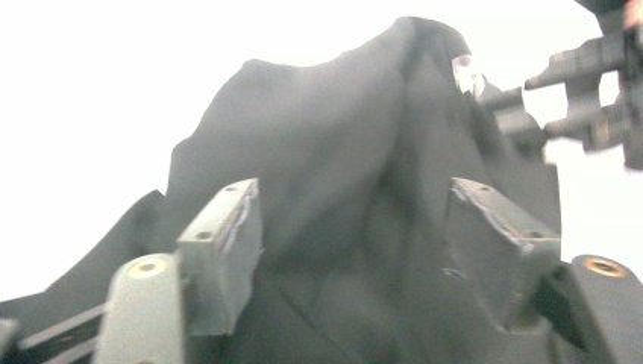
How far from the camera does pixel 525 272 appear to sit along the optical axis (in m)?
0.067

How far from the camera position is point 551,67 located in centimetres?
20.9

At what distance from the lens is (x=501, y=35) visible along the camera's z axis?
0.324m

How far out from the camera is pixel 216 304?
71 millimetres

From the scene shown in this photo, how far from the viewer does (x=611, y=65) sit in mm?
194

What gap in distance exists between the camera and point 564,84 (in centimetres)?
20.6

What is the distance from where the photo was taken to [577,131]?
194 millimetres

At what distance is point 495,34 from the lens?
12.67 inches

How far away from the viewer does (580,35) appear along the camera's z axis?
1.189 ft

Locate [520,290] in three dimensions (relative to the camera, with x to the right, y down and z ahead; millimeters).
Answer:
(42, 23, 69)
